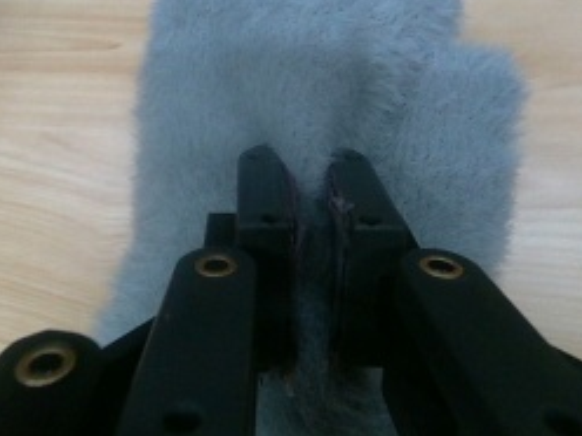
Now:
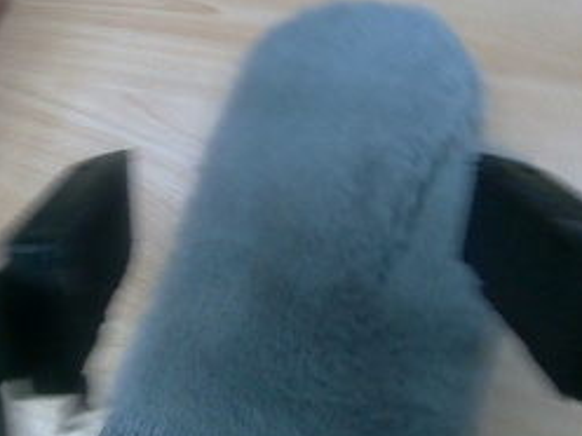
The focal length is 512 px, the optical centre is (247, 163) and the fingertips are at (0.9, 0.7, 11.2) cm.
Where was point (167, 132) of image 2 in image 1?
[87, 163]
